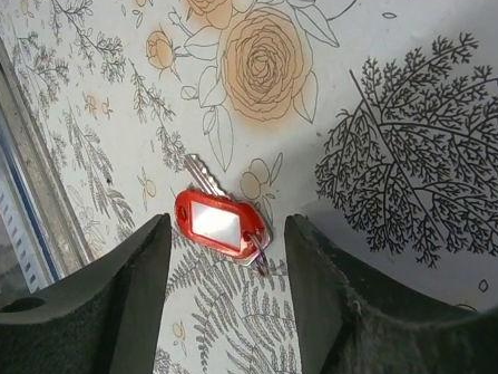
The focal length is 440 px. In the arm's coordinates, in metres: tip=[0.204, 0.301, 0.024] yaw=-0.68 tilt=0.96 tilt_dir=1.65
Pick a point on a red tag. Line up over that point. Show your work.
Red tag: at (225, 224)
Where the gripper would land: (264, 210)
Offset right in the image ≈ -0.017 m
Offset up in the image ≈ -0.009 m
Image right, in the arm's axes = (cos(yaw), sin(yaw)) = (cos(-0.68), sin(-0.68)) = (0.778, -0.629)
Image up, in the arm's axes = (-sin(yaw), cos(yaw)) = (0.629, 0.778)
Move = offset right × image right + offset up × image up = -0.017 × (0.778, -0.629) + (-0.009) × (0.629, 0.778) = (-0.019, 0.004) m
New position = tip + move = (0.204, 0.301) + (-0.019, 0.004) = (0.185, 0.305) m
Length of the move = √((-0.019)² + 0.004²) = 0.019 m
Lined up to begin with (within 0.02 m)? 0.019 < 0.02, so yes
